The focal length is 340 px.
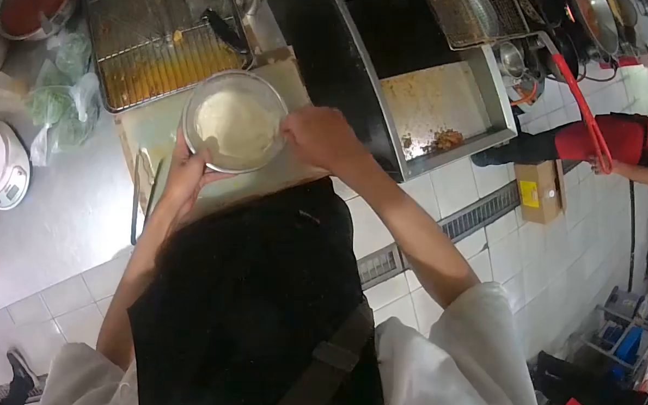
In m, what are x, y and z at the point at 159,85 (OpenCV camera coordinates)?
(-0.302, -0.228, 0.552)

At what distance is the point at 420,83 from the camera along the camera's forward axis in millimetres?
786

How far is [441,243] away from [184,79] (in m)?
0.521

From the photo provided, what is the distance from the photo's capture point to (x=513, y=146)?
1.819 meters

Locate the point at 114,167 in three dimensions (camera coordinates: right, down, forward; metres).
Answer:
(-0.392, -0.072, 0.544)

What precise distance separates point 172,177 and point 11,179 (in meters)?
0.393

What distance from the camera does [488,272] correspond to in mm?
1846

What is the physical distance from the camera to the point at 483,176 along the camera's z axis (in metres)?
1.796

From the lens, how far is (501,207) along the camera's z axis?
74.33 inches

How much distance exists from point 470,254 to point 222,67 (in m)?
1.738

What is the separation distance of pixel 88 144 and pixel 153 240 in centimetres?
28.6

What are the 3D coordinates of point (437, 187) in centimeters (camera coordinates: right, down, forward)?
(61.3, -8.6, 172.9)

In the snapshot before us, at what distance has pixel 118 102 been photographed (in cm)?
52.7

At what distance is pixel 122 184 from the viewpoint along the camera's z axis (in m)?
0.548

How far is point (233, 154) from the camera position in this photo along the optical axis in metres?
0.582

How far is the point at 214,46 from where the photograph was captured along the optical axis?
572 millimetres
